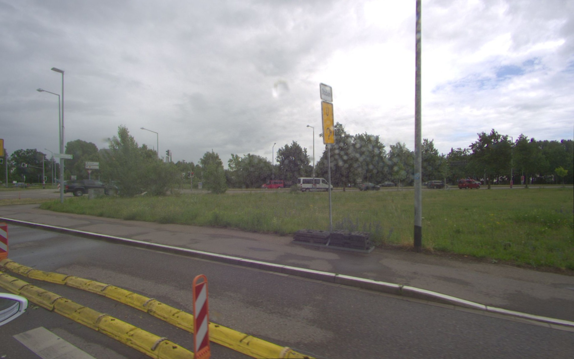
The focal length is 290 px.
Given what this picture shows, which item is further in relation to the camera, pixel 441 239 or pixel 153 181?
pixel 153 181

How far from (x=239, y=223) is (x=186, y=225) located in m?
1.96

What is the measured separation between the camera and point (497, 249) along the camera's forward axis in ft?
20.7

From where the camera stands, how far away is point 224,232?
8540 mm

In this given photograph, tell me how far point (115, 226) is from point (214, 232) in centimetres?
391

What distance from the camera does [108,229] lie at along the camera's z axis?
9401 millimetres

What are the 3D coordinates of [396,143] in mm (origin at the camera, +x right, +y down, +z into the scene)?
(29246, -10703, 78615)

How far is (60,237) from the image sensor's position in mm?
8553

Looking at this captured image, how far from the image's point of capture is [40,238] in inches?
331

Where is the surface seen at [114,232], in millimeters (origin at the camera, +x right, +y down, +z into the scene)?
(-5168, 1363, 8797)

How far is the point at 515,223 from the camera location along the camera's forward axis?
9.61m

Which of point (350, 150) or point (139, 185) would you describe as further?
point (350, 150)

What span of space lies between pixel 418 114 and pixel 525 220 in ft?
22.7

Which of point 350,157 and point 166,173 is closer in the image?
point 166,173

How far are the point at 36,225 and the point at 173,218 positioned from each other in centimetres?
524

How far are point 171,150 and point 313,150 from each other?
69.6 ft

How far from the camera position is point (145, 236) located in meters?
8.13

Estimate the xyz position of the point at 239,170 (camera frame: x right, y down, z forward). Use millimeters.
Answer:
(-11203, -3232, 69345)

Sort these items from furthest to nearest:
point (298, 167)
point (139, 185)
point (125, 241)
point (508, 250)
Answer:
point (298, 167) → point (139, 185) → point (125, 241) → point (508, 250)

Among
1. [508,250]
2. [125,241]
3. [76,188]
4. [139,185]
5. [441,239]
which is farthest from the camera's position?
[76,188]

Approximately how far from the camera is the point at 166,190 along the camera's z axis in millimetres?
27129

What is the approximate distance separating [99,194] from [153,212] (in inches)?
579

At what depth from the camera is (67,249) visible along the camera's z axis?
711 centimetres
